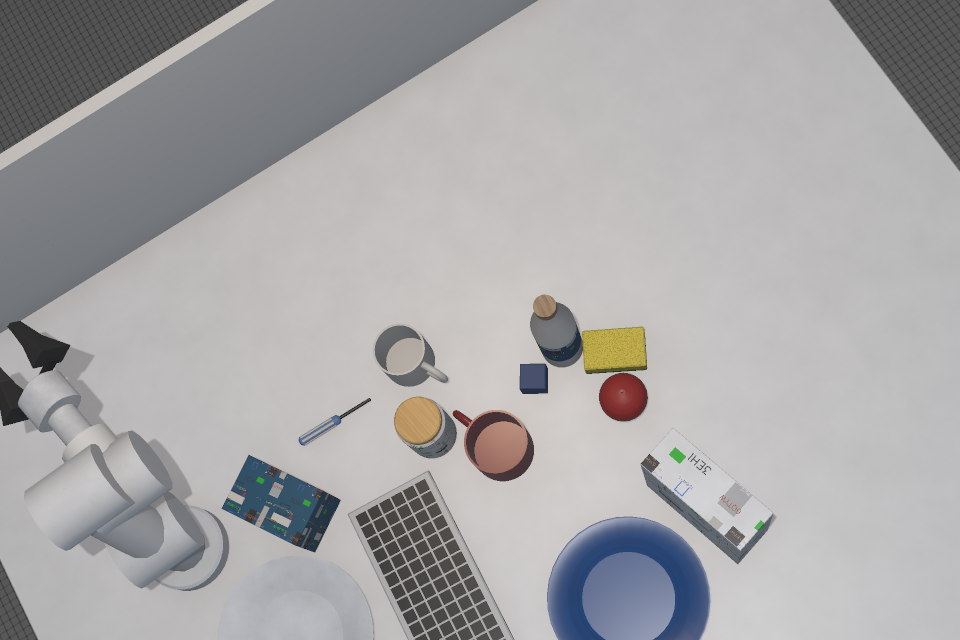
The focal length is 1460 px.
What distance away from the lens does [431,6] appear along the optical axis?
81.17 inches

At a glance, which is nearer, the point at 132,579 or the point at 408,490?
the point at 132,579

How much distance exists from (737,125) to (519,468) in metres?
0.596

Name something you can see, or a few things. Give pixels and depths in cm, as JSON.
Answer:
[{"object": "box", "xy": [281, 504], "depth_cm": 198.1}, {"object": "cube", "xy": [534, 378], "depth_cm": 203.5}]

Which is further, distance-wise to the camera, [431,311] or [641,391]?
[431,311]

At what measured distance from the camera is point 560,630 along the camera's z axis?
1.965m

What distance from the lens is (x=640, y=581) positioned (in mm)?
1976

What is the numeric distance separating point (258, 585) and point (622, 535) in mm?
515

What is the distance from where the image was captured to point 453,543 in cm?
201.5

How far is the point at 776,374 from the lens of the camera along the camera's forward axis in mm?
2021

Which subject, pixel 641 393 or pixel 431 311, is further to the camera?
pixel 431 311

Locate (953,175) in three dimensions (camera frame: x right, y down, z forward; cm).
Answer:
(66.7, -20.4, 205.1)

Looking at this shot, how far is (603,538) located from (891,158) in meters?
0.678

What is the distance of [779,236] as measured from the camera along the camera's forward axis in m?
2.068

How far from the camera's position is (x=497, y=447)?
2.051 meters

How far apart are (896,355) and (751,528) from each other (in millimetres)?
388

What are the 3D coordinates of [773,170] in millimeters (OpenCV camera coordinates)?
(422, -215, 2093)

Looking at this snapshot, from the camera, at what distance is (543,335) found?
1.922 metres
